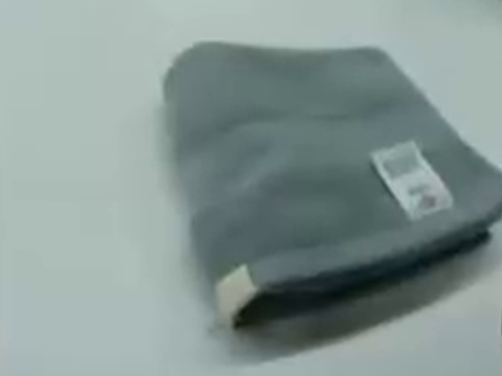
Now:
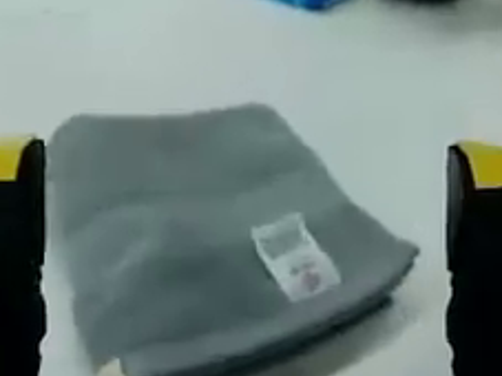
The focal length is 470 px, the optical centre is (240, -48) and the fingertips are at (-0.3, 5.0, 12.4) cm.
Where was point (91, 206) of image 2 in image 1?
[216, 126]
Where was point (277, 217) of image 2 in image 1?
[394, 144]
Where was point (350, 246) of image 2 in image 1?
[461, 176]
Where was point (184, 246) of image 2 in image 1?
[308, 164]
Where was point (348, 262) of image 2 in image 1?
[459, 189]
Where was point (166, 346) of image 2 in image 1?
[294, 255]
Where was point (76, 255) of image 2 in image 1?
[196, 173]
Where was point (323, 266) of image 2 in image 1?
[438, 189]
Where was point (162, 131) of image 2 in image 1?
[286, 61]
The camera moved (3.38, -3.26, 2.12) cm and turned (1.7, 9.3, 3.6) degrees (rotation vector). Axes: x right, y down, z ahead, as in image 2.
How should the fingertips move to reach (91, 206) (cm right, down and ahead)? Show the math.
Match in image 1: (216, 126)
Lens distortion: too large to triangulate
Estimated depth: about 21.3 cm
Right of the camera: about -7.8 cm
Down from the camera: about 13.4 cm
From the fingertips = (right, down, depth) - fingertips = (-7.8, 13.4, 21.3) - (-0.3, 5.0, 12.4) = (-7.5, 8.4, 8.9) cm
Between the fingers? no
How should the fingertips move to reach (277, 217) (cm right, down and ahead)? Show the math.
Match in image 1: (394, 144)
Lens distortion: too large to triangulate
Estimated depth: about 21.9 cm
Right of the camera: about 2.0 cm
Down from the camera: about 14.0 cm
From the fingertips = (right, down, depth) - fingertips = (2.0, 14.0, 21.9) - (-0.3, 5.0, 12.4) = (2.3, 9.0, 9.5) cm
Between the fingers? no
